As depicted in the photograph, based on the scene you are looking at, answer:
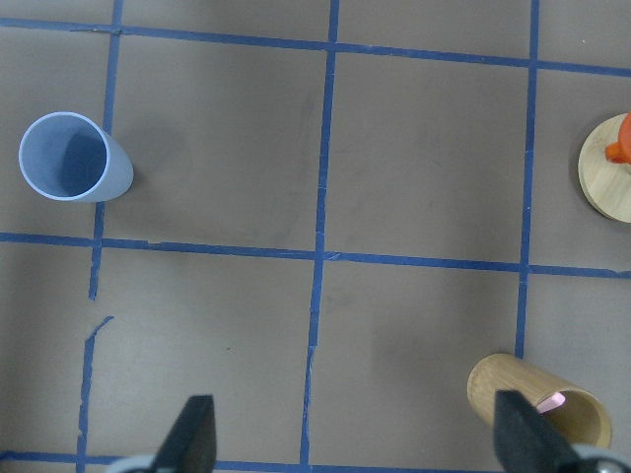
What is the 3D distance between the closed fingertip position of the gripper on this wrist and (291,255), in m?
0.361

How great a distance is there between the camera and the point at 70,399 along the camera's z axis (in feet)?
1.643

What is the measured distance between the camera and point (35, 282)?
50.1 cm

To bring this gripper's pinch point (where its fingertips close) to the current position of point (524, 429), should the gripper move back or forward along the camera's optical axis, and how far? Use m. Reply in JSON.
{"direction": "back", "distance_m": 0.035}

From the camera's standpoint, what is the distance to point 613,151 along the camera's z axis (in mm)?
517

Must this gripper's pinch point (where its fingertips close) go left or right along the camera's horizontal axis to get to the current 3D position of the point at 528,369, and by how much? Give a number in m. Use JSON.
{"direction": "right", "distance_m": 0.202}

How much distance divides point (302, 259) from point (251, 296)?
70 millimetres

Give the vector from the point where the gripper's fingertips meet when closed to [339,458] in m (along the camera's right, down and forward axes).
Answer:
(0.010, 0.195, 0.355)

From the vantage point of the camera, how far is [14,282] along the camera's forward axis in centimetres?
50.0

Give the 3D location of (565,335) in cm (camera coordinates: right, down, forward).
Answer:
(28.5, 11.9, 53.2)

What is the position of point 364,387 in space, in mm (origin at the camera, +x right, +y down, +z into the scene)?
(49, 176, 518)

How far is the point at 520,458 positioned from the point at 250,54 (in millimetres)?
492

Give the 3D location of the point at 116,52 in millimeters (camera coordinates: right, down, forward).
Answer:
(-230, -203, 510)

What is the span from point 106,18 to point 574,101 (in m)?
0.547

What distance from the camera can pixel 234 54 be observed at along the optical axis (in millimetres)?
516

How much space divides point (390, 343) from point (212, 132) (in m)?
0.314

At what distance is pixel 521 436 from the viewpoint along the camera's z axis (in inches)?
4.98

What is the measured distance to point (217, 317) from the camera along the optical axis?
51.1cm

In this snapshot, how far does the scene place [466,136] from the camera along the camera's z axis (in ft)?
1.737

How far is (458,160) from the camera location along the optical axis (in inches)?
20.80

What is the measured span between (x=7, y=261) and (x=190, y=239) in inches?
7.94

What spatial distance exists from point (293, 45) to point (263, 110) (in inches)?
3.24
